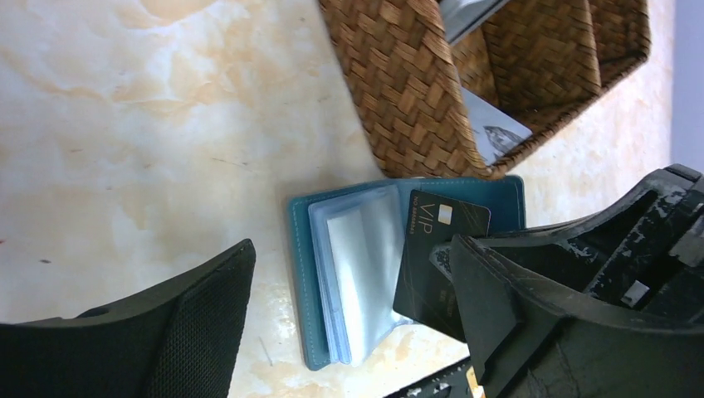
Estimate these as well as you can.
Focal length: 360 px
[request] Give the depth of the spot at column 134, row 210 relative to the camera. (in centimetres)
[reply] 16 centimetres
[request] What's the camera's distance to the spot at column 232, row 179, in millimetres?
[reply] 181 millimetres
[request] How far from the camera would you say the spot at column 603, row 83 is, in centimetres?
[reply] 27 centimetres
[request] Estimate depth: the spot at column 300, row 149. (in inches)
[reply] 8 inches
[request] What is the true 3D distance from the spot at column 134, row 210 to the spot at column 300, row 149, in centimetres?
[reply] 9 centimetres
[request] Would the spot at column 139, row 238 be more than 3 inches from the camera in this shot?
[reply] Yes
